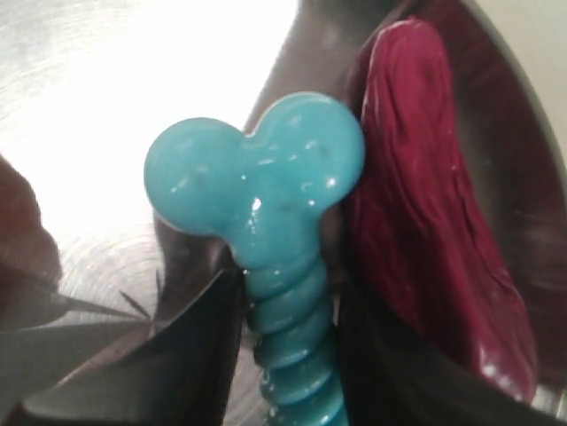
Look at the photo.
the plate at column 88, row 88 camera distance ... 126mm
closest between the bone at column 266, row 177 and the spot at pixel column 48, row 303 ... the bone at column 266, row 177
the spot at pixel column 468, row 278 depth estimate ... 109mm
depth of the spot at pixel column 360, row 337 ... 92mm
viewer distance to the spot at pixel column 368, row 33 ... 130mm
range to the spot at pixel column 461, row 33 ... 134mm
